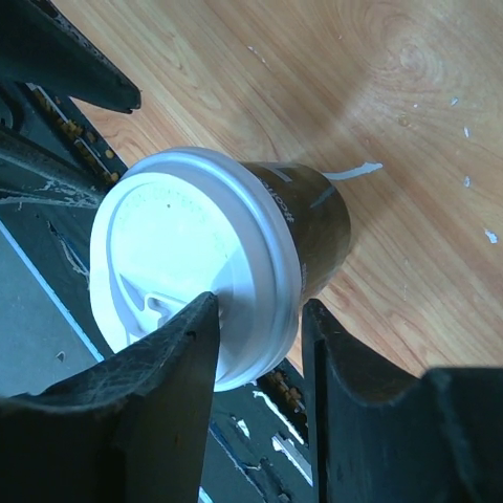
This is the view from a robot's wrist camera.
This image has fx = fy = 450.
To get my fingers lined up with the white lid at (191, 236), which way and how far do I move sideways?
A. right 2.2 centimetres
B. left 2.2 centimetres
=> B
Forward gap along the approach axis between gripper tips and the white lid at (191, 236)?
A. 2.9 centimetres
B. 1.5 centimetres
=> B
